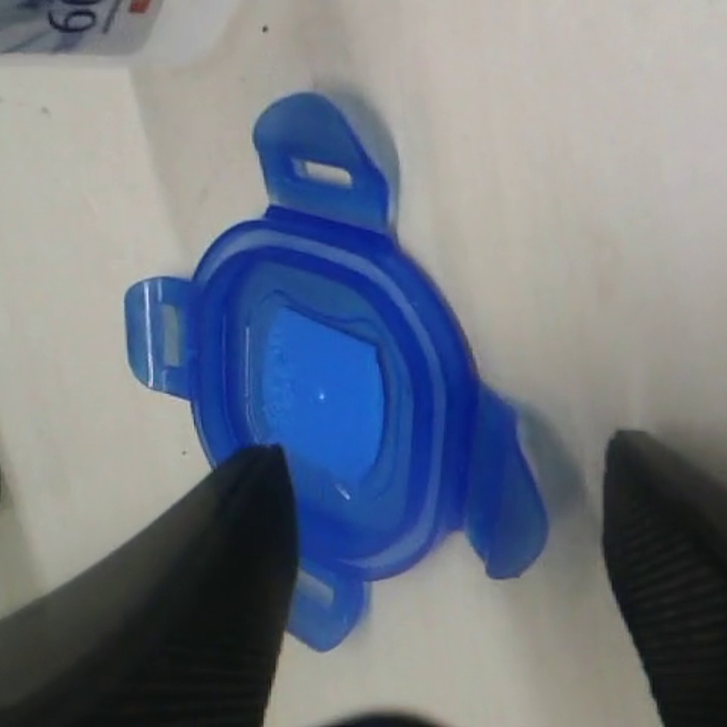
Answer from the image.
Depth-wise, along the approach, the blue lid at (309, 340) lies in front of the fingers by 5.6 centimeters.
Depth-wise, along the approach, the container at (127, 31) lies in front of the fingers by 5.8 centimeters.
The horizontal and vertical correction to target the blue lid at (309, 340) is 3.0 centimeters to the left and 1.0 centimeters up.
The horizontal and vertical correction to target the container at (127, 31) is 6.2 centimeters to the left and 7.5 centimeters up.
